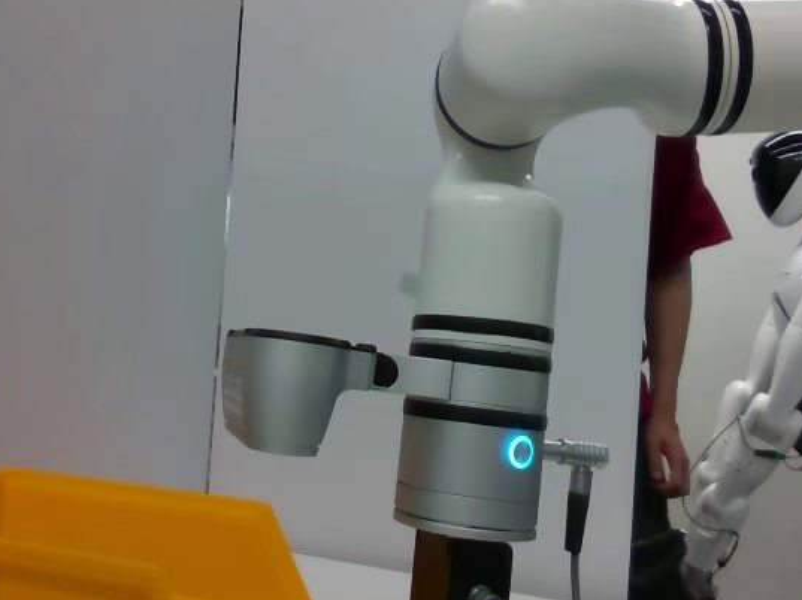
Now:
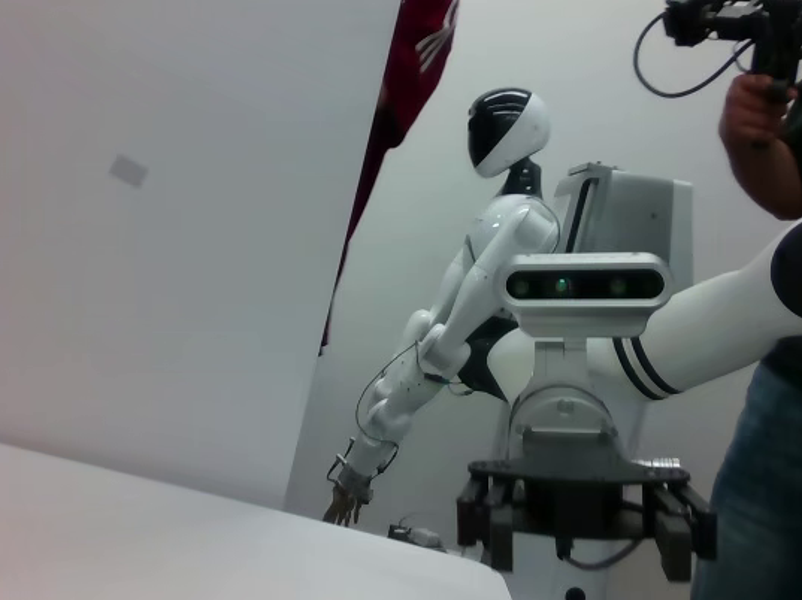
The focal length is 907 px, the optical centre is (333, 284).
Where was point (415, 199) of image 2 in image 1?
[705, 263]
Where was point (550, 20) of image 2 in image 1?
out of view
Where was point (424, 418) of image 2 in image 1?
[763, 501]
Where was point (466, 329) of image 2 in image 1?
[794, 395]
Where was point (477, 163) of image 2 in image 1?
[770, 213]
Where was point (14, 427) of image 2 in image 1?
[347, 544]
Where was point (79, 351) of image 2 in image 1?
[396, 464]
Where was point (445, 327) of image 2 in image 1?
[769, 396]
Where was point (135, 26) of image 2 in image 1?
[402, 153]
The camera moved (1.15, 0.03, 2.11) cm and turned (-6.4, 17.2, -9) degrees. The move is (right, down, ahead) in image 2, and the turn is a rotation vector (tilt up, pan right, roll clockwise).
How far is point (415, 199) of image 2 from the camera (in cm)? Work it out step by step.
In image 1: (705, 263)
Lens distortion: small
Corrected for the turn = (705, 263) rotated by (6.4, -17.2, 9) degrees = (422, 200)
Shift in x = 422 - 415 = 7 px, too small to triangulate
Depth by eye ~ 267.0 cm
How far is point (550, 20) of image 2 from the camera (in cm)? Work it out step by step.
In image 1: out of view, so can't triangulate
Depth by eye ~ 263.0 cm
